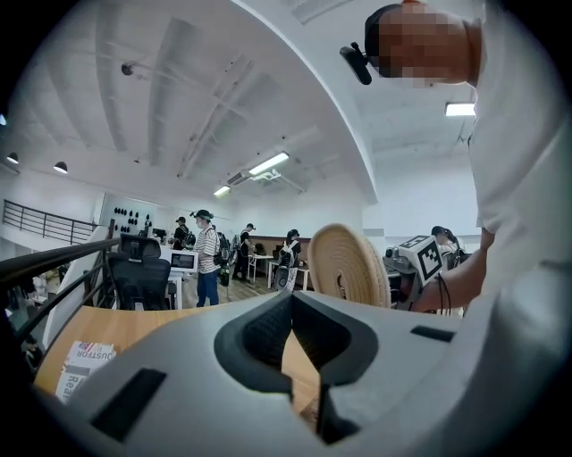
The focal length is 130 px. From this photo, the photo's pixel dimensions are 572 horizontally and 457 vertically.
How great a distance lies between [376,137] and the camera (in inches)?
81.33

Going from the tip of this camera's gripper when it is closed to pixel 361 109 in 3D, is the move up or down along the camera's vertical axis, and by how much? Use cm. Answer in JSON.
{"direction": "up", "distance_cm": 196.4}

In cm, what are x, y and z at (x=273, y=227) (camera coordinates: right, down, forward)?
(-51.2, 3.3, 457.6)

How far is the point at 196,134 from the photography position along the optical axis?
2391 millimetres

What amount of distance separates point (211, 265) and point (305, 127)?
112.51 inches

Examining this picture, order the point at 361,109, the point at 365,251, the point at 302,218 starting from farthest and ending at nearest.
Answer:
the point at 302,218
the point at 361,109
the point at 365,251

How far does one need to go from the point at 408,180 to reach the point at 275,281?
351.1cm

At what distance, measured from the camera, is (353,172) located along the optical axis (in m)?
1.54

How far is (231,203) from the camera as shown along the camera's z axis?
5.76 meters

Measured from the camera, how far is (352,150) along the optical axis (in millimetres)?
1143

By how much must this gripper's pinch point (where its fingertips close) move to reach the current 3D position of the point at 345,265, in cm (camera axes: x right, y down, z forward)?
(7.7, 0.6, 7.9)

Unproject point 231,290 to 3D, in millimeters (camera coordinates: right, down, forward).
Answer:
(-1381, 1541, 2900)

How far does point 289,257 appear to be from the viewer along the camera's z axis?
2.67 metres

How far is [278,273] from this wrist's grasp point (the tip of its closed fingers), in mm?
2773

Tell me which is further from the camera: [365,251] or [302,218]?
[302,218]

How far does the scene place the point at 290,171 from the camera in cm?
362.9

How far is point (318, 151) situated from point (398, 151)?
5.566 feet

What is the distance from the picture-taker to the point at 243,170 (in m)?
3.15

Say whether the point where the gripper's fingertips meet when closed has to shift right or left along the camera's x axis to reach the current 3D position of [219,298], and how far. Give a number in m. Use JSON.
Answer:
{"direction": "left", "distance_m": 1.409}

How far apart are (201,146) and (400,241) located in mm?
5001

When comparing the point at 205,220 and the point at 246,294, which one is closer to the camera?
the point at 205,220

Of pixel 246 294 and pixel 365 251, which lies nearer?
pixel 365 251

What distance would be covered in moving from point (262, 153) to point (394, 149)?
9.882 ft

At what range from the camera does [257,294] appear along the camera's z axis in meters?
2.91

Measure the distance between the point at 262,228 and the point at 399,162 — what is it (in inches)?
179.36

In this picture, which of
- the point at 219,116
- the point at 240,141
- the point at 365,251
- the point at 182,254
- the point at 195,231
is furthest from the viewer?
the point at 195,231

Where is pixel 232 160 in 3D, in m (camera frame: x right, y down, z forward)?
(-1.628, -1.922, 3.529)
